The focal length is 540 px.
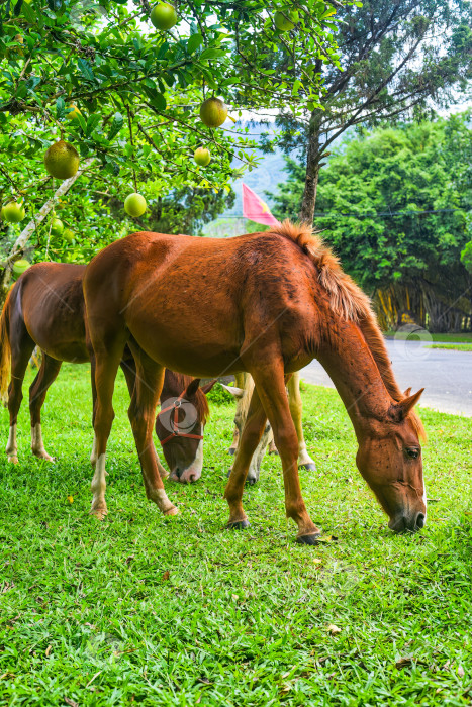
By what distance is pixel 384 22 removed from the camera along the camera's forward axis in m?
8.44

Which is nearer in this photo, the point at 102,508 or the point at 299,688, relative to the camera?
the point at 299,688

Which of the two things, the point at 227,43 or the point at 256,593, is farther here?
the point at 227,43

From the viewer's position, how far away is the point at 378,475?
10.5ft

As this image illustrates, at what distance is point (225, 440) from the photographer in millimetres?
6629

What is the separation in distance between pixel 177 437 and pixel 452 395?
673 centimetres

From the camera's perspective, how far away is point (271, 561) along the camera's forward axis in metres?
3.10

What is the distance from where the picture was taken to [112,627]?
2.45m

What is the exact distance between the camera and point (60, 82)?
9.48 ft

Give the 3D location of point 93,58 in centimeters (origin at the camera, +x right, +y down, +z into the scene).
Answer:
(-74, -153, 279)

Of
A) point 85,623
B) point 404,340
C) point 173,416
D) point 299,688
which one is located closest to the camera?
point 299,688

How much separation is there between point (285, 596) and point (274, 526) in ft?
3.22

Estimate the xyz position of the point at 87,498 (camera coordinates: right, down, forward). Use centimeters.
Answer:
(-120, 117, 435)

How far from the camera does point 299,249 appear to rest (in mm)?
3521

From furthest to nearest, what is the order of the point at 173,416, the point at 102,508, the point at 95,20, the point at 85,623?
the point at 95,20 → the point at 173,416 → the point at 102,508 → the point at 85,623

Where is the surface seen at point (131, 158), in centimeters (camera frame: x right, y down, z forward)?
(-67, -126, 347)

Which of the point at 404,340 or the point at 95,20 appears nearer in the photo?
the point at 95,20

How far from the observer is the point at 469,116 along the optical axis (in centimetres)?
2611

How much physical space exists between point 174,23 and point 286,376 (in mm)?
2241

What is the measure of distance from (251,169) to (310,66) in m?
1.03

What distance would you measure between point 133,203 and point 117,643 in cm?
265

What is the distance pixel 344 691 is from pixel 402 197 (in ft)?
96.0

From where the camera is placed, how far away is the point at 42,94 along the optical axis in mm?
3861
